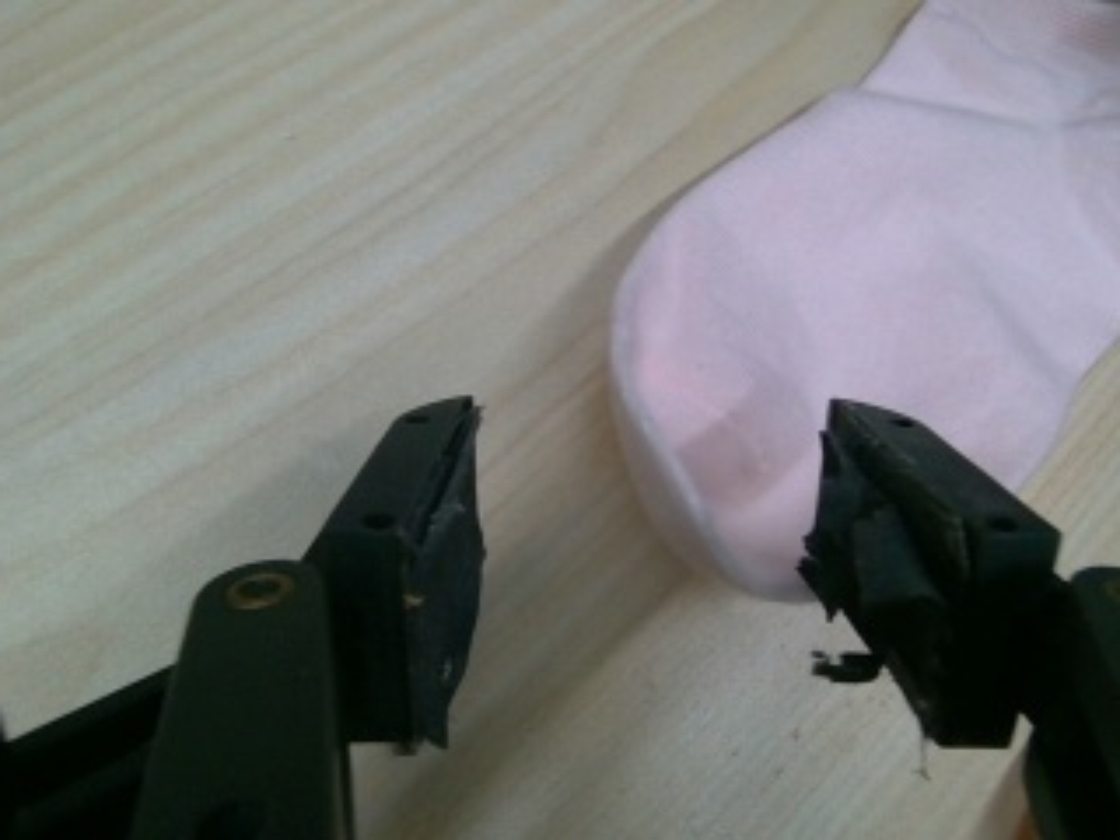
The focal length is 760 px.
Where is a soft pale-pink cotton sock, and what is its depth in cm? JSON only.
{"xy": [915, 257], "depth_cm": 14.8}
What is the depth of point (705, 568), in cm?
12.6
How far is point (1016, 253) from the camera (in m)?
0.159
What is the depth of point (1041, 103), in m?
0.172
